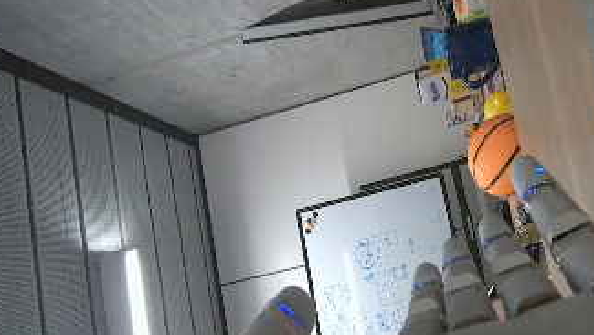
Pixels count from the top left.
Checking: how far is point [583, 158] from my camera right now? Tell me briefly.
Answer:
The range from the camera to point [583, 158] is 0.26 metres.
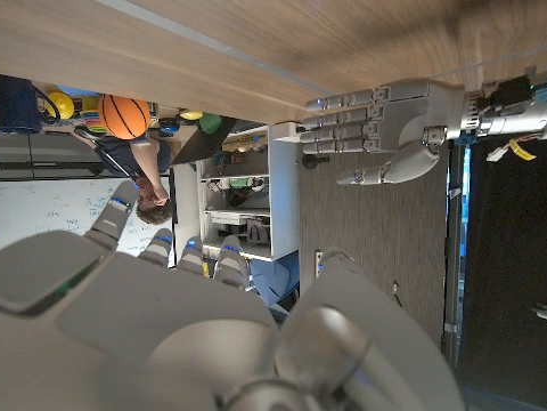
Checking: how far is point [470, 122] from my camera right now? Tell me briefly.
Answer:
The range from the camera to point [470, 122] is 0.34 metres.
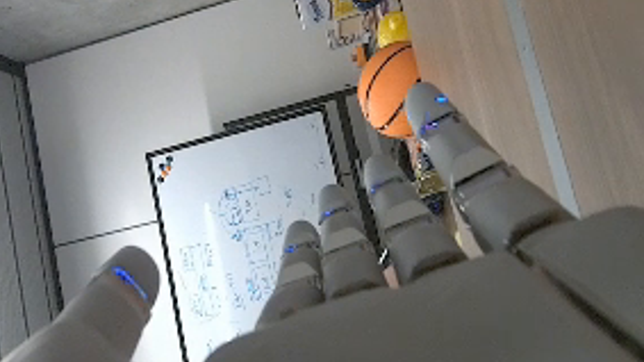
Checking: how far is point [335, 140] from my camera right now? Tell me briefly.
Answer:
The range from the camera to point [335, 140] is 1.92 metres.
